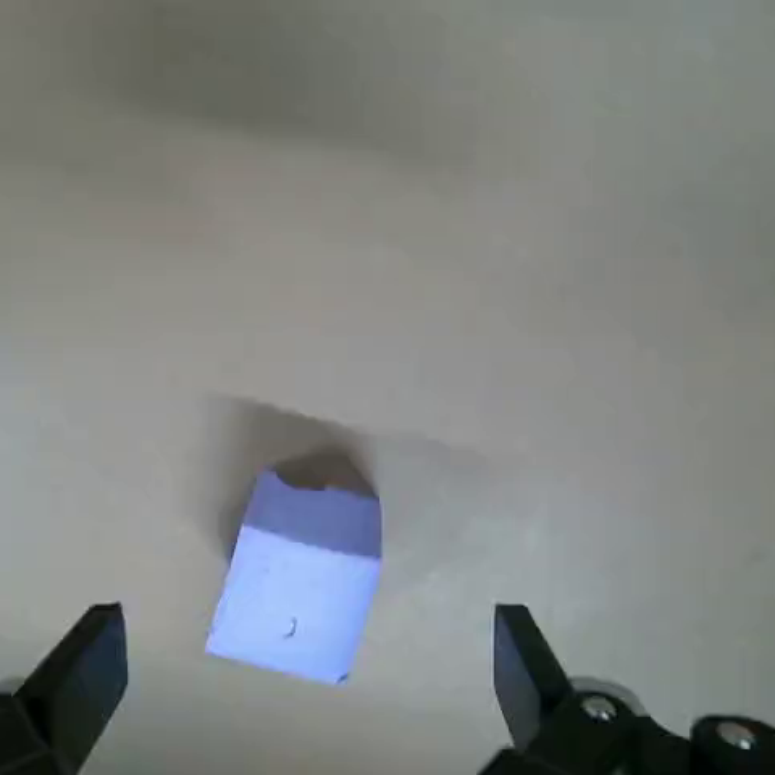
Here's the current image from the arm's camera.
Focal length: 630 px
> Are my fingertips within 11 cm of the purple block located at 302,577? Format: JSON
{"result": true}
